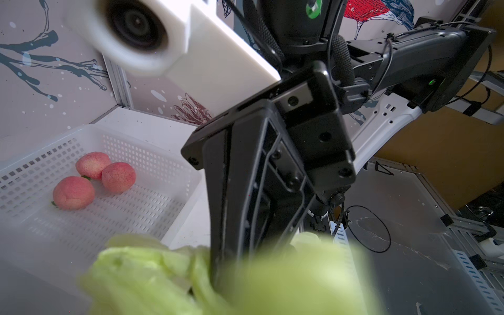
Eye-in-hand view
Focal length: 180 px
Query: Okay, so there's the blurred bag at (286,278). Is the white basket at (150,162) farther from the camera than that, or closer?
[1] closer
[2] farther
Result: [2]
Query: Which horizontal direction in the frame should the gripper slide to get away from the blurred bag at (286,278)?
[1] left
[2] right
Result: [1]
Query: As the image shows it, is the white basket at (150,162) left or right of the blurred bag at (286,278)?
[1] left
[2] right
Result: [1]
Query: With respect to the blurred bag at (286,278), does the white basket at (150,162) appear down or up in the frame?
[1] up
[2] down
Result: [1]
